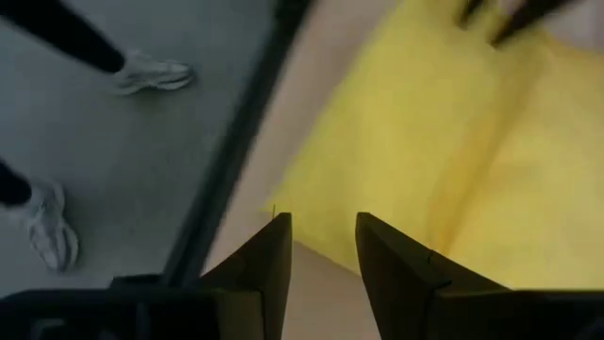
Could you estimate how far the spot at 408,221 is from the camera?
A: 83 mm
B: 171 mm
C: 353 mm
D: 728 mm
B: 171 mm
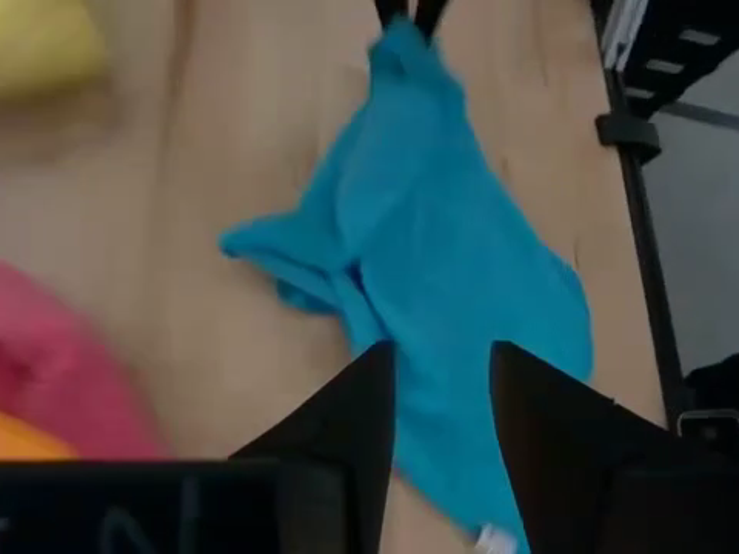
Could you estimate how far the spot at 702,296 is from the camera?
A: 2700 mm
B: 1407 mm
B: 1407 mm
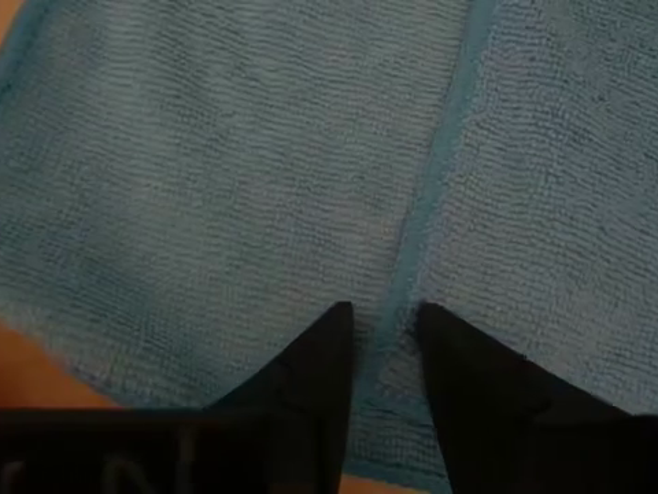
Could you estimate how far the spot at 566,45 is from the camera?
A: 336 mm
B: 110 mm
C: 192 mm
B: 110 mm
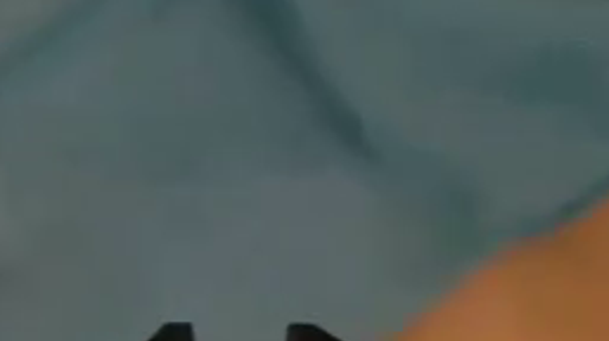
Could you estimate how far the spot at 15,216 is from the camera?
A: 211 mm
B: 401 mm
A: 211 mm
